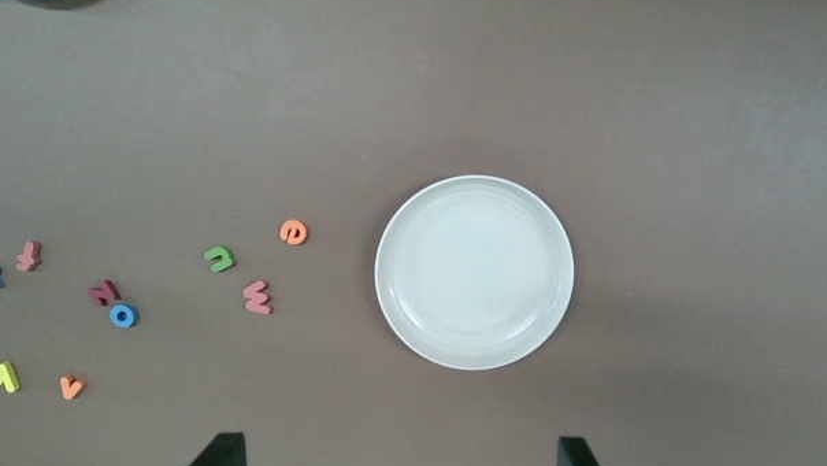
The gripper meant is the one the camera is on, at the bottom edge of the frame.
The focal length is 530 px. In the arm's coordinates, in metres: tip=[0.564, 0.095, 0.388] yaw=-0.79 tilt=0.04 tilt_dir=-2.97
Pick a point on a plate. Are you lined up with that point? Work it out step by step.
Plate: at (473, 266)
Where the gripper would land: (436, 257)
Offset right in the image ≈ 0.038 m
Offset up in the image ≈ -0.009 m
Image right, in the arm's axes = (cos(yaw), sin(yaw)) = (cos(-0.79), sin(-0.79)) = (0.704, -0.710)
Image up, in the arm's axes = (-sin(yaw), cos(yaw)) = (0.710, 0.704)
Move = offset right × image right + offset up × image up = 0.038 × (0.704, -0.710) + (-0.009) × (0.710, 0.704) = (0.020, -0.033) m
Target = tip + move = (0.564, 0.095) + (0.020, -0.033) = (0.584, 0.062) m
Length of the move = √(0.020² + (-0.033)²) = 0.039 m
Lined up (within 0.02 m)? 0.039 ≥ 0.02, so no
